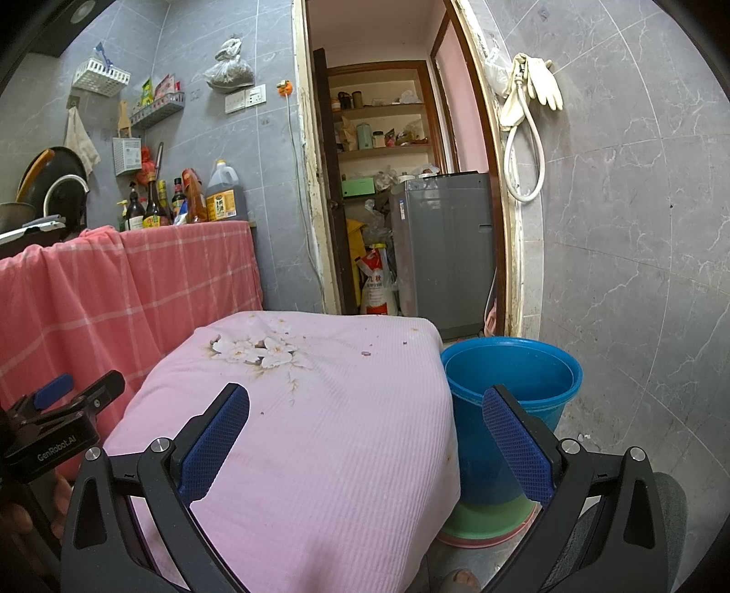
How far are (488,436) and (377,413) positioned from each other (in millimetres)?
207

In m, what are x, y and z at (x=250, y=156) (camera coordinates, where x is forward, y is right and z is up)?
(0.844, -0.396, 0.525)

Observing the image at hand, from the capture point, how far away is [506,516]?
400 millimetres

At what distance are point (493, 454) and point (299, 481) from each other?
331 mm

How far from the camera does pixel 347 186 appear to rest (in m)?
1.89

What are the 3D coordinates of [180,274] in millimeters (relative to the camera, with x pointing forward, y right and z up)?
(493, -377, 62)

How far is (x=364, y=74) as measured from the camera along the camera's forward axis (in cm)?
174.1

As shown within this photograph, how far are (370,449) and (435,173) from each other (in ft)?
6.85

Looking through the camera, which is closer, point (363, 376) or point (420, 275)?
point (363, 376)

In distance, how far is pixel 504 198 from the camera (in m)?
0.89

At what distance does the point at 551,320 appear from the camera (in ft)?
2.90

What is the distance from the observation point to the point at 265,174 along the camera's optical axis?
2.836 feet

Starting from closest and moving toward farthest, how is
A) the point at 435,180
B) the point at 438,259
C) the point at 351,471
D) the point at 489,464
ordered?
the point at 351,471
the point at 489,464
the point at 435,180
the point at 438,259

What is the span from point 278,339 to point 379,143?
78.68 inches

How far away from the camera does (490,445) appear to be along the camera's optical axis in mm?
363

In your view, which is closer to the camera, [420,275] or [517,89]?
[517,89]

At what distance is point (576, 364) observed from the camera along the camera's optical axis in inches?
14.81

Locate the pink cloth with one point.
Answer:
(319, 433)
